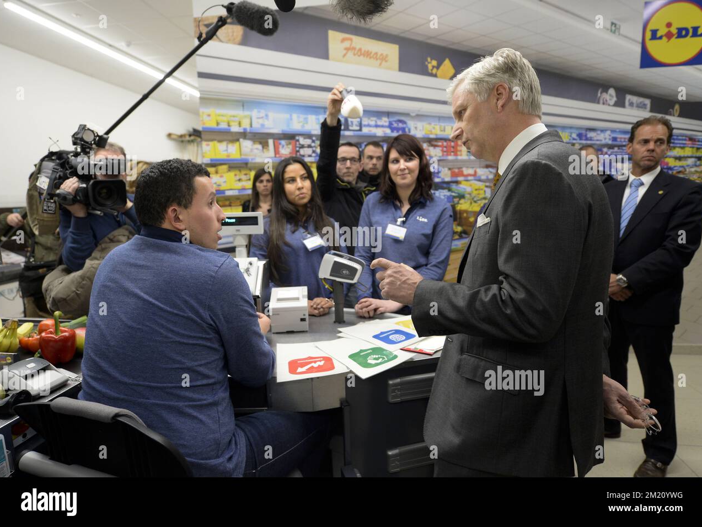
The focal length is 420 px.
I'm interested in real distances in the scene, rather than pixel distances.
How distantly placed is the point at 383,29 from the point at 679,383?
14.9 feet

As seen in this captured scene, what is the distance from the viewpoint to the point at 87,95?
24.7ft

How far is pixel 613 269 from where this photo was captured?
8.82 ft

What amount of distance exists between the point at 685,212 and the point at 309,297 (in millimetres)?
2290

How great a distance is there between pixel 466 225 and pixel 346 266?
3960 millimetres

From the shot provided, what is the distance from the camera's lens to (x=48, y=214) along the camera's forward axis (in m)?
2.38

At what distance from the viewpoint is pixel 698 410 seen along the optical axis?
320 cm

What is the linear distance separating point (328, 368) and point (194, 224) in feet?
2.44

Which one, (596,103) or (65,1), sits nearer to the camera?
(65,1)

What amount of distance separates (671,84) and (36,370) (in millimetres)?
5269

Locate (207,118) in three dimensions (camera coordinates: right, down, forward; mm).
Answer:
(-1384, -1395, 4027)

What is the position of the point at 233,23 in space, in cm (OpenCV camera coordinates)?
(-109, -222, 386)

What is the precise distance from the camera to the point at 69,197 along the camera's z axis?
2.13 metres

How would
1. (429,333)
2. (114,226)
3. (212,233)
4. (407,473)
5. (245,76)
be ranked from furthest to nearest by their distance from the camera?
(245,76)
(114,226)
(407,473)
(212,233)
(429,333)

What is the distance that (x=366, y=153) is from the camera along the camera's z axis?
366 cm

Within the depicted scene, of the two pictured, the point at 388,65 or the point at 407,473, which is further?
the point at 388,65

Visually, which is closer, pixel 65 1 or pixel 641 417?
pixel 641 417

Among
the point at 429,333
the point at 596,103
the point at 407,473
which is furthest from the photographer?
the point at 596,103

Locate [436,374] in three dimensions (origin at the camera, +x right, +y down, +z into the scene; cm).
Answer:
(28, 36, 136)

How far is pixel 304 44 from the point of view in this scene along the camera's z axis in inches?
167

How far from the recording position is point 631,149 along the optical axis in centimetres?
271

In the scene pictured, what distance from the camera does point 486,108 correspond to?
1184mm

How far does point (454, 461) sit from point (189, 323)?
89 centimetres
